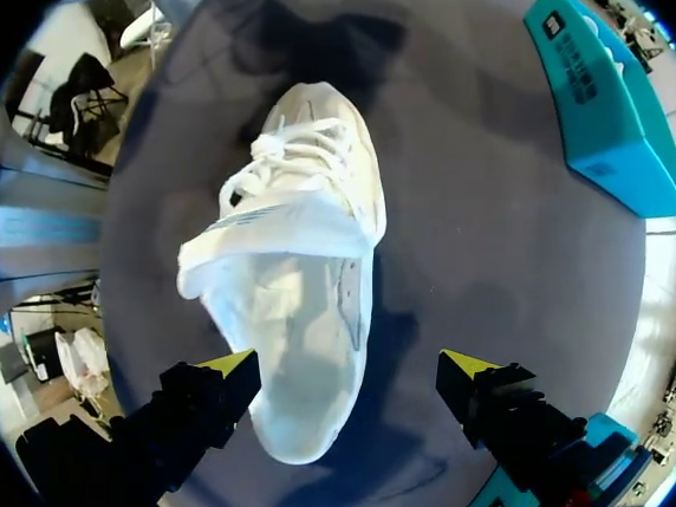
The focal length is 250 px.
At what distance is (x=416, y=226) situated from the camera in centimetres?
22.3

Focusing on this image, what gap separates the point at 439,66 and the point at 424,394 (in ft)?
1.247

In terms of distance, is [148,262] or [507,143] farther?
[148,262]

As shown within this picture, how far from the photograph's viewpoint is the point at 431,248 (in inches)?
8.75

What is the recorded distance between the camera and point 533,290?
215mm

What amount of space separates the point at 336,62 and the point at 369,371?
13.48 inches

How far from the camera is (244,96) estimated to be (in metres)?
0.233

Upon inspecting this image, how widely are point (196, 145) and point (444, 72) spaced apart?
0.305 metres

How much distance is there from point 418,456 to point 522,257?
27.1 centimetres

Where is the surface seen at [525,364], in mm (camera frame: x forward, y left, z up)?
(214, -224, -132)

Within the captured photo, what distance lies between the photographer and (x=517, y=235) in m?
0.217

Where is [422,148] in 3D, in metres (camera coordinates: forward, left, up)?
(0.223, -0.083, 0.106)

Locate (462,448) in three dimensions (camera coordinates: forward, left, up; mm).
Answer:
(218, -159, -252)

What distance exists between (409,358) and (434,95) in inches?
11.22

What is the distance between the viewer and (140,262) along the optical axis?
239 mm

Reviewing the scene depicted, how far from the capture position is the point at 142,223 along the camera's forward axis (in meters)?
0.239

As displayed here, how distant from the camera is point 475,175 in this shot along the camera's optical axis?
0.220 m

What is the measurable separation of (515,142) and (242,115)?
315mm

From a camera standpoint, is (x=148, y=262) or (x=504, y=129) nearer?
(x=504, y=129)

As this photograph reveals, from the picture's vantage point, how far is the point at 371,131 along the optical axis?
225 mm
